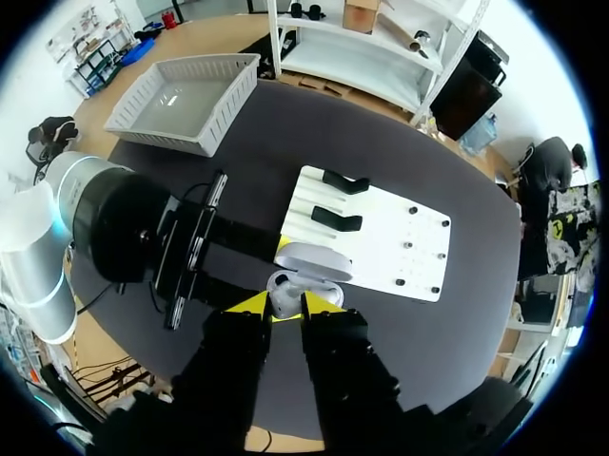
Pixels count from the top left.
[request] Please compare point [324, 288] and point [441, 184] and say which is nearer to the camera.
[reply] Point [324, 288].
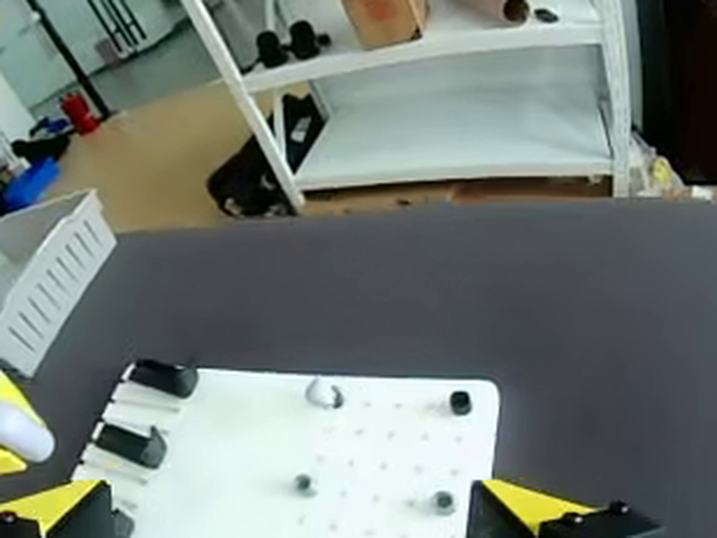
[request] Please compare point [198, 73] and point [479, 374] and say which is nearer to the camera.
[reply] Point [479, 374].
